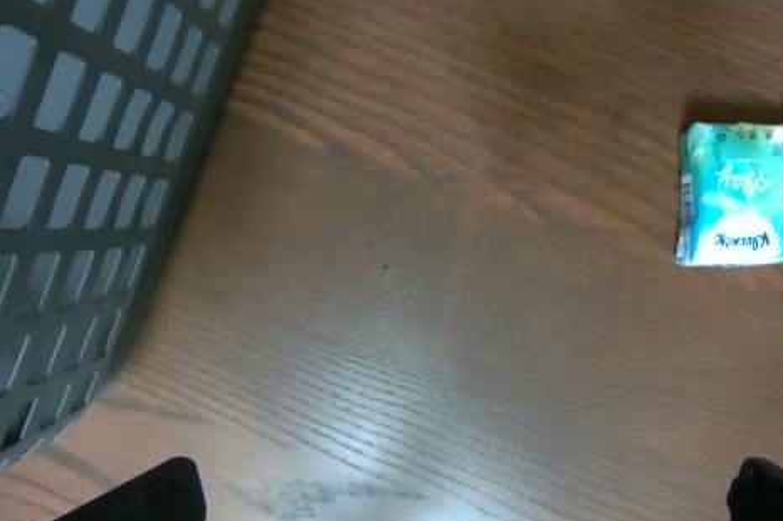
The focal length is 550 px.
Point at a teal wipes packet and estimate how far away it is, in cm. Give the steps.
Location: (735, 162)
Opposite edges: (731, 265), (737, 125)
Apparent span = √((737 − 731)² + (265 − 125)²) = 140 px
True span ≈ 7.3 cm
Depth = focal length × true span / apparent span = 550 × 7.3 / 140 = 28.7 cm
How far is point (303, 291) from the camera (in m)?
0.329
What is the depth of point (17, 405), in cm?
23.0
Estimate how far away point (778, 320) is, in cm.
32.0
